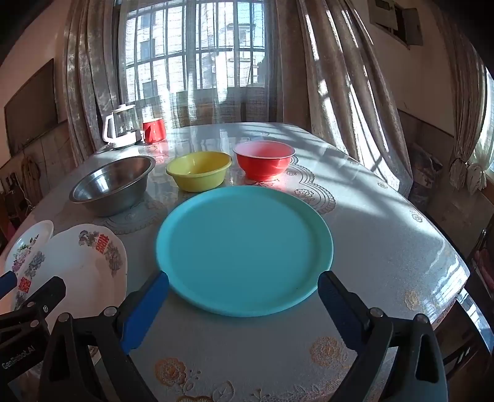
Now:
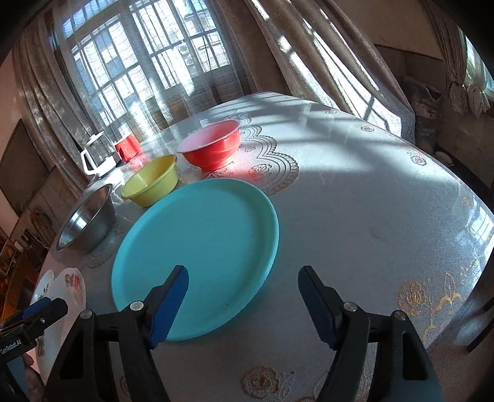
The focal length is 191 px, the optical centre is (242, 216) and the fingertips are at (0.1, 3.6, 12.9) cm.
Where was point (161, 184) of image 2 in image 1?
[214, 176]
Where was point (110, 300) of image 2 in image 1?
[151, 266]
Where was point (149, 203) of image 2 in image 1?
[195, 189]
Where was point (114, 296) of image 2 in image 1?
[159, 262]
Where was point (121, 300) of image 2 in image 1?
[166, 268]
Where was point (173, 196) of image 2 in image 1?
[226, 191]
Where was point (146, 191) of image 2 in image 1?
[198, 177]
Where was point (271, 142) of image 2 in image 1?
[310, 174]
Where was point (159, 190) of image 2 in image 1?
[209, 181]
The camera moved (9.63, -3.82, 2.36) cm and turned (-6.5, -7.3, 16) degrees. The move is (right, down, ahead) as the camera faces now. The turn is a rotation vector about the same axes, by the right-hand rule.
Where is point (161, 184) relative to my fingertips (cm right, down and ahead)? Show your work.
Same point in image 1: (214, 176)
Lens distortion: too large to triangulate
Depth by eye ≈ 26.4 cm
Right of the camera ≈ -12.3 cm
Down from the camera ≈ -4.8 cm
From the fingertips = (right, down, depth) − fingertips = (-12.3, -4.8, 26.4) − (0.1, 3.6, 12.9) = (-12.4, -8.4, 13.5) cm
Between the fingers? no
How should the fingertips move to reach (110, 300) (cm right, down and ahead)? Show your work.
Same point in image 1: (151, 266)
Lens distortion: too large to triangulate
Depth by eye ≈ 17.5 cm
Right of the camera ≈ -16.2 cm
Down from the camera ≈ 10.4 cm
From the fingertips = (right, down, depth) − fingertips = (-16.2, 10.4, 17.5) − (0.1, 3.6, 12.9) = (-16.3, 6.8, 4.6) cm
Between the fingers? no
